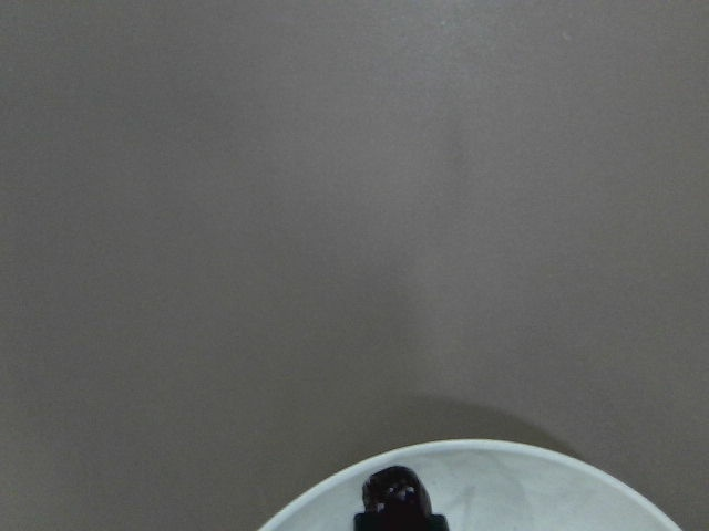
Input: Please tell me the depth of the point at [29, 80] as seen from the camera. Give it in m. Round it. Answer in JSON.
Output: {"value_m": 0.21}
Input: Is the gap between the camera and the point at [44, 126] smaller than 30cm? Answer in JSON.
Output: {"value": true}
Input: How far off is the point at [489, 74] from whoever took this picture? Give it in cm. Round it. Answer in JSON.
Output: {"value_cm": 22}
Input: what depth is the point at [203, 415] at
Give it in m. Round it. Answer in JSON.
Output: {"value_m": 0.20}
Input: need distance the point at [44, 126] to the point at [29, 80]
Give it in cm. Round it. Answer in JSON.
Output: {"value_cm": 2}
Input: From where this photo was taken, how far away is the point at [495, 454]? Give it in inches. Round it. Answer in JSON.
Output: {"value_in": 7}
